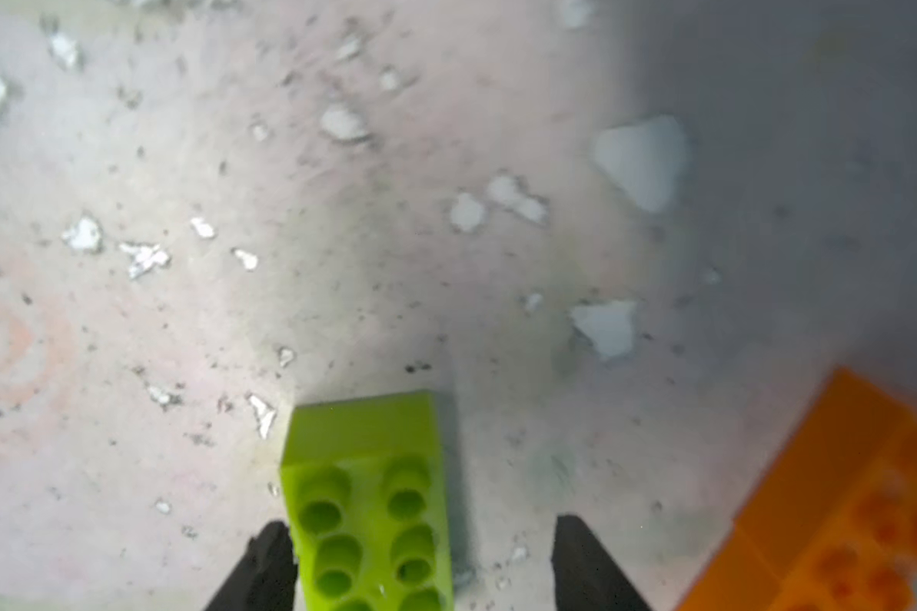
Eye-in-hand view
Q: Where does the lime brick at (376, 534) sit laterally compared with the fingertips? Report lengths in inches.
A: 0.3 inches to the left
